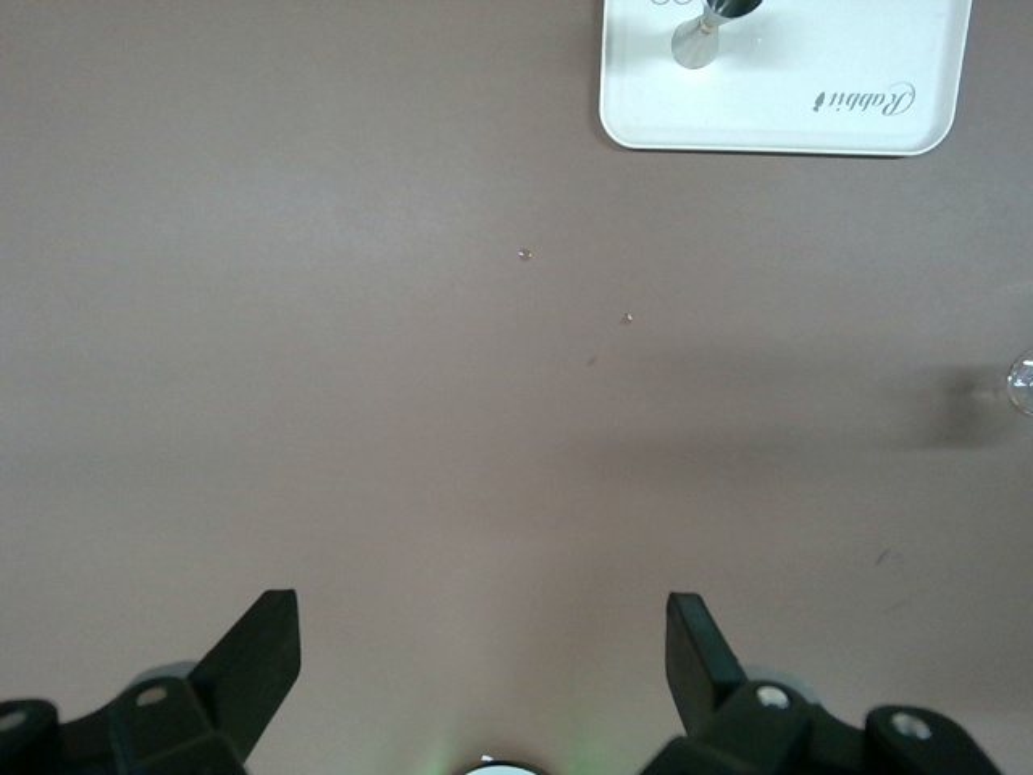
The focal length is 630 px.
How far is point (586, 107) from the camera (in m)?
0.558
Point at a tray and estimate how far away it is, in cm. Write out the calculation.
Position in the image: (773, 123)
Endpoints: (599, 78), (959, 78)
Size in the image = 959 - 599 = 360 px
Real size ≈ 31.4 cm
Depth = focal length · real size / size in the image = 630 · 31.4 / 360 = 55.0 cm
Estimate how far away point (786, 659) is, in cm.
65.0
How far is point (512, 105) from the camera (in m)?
0.560
